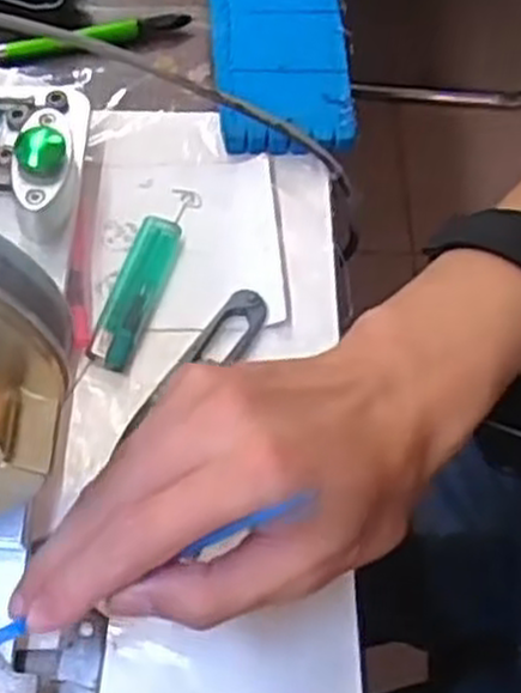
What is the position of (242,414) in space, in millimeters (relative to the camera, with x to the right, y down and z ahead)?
(-6, 20, 275)

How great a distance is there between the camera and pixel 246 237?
439mm

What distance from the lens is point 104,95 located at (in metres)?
0.496

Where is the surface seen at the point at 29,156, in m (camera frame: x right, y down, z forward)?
(-0.104, -0.086, 0.397)

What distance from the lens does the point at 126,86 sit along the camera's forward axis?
1.613 feet

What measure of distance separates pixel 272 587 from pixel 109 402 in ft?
0.466

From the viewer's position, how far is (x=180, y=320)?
418mm

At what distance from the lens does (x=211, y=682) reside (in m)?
0.345

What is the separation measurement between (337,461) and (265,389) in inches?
1.19

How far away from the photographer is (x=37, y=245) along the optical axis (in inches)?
15.97

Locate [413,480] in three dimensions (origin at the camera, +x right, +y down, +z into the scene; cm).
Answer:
(4.9, 4.3, 31.3)

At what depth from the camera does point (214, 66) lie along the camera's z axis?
1.607 ft

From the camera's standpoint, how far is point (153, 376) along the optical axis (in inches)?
15.95

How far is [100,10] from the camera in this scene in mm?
518

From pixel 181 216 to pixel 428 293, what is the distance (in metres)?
0.148

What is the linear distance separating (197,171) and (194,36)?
0.103m
